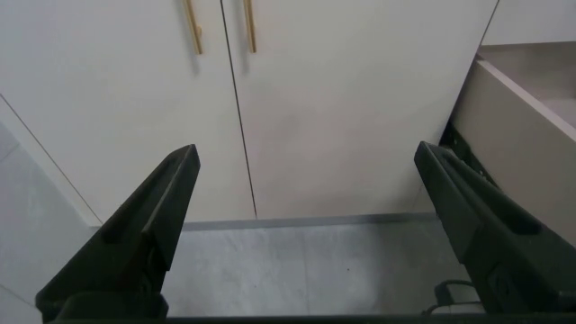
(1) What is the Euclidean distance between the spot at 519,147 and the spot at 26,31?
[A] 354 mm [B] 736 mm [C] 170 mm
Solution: B
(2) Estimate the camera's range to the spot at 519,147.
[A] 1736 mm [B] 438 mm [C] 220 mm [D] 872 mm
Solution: B
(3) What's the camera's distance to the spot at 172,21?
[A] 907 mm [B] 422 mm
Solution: B
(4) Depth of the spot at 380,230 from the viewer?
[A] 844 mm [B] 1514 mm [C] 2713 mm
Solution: A
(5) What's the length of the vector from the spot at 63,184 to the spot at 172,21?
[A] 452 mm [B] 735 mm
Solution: A
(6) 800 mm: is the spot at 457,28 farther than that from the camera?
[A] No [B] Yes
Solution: A
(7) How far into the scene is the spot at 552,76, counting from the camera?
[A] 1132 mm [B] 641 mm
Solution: B
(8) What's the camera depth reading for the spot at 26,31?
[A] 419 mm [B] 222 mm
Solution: A
